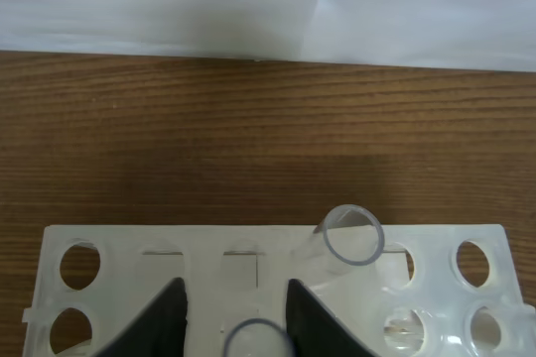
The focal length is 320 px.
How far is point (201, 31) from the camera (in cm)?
23.3
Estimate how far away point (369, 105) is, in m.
0.246
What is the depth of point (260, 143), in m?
0.234
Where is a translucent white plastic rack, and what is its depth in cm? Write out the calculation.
Pixel: (121, 247)
Edge pixels: (37, 281), (516, 281)
Size in pixels = 516 - 37 = 479 px
Physical size ≈ 18.4 cm
Depth = focal length * physical size / size in pixels = 320 * 18.4 / 479 = 12.3 cm
